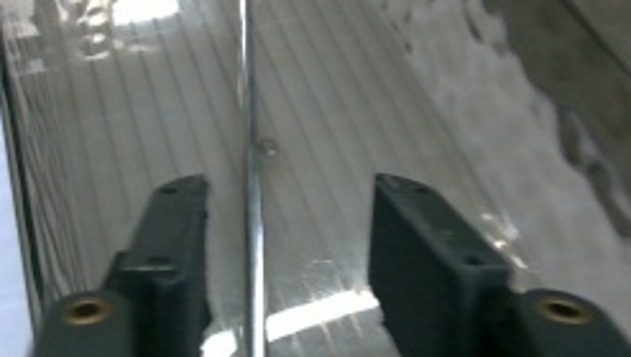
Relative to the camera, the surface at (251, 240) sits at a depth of 19 centimetres.
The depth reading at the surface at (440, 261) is 8 centimetres.
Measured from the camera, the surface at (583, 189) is 17 centimetres away.
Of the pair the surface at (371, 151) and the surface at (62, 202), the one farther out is the surface at (371, 151).
